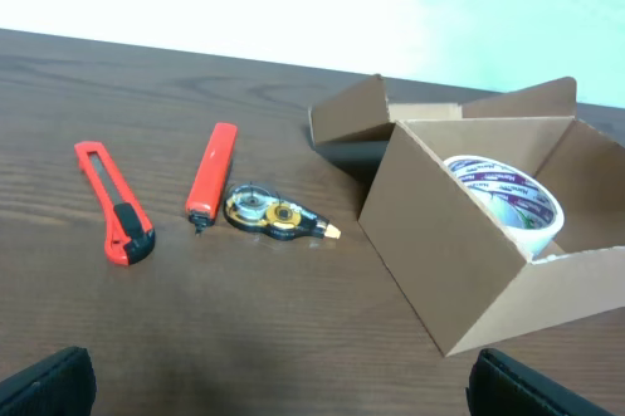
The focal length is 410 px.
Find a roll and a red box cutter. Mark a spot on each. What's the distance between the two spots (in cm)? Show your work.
Roll: pixel (511, 194), depth: about 31.0 cm
Red box cutter: pixel (128, 226), depth: about 29.2 cm
Gap across the image: about 28.6 cm
Depth gap = 31.0 - 29.2 = 1.8 cm
Distance = sqrt(gap across the image^2 + depth gap^2) = sqrt(28.6^2 + 1.8^2) = 28.7 cm
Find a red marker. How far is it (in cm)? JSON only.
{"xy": [213, 171], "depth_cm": 31.8}
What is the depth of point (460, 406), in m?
0.248
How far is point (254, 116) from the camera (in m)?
0.464
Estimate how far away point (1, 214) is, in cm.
30.0
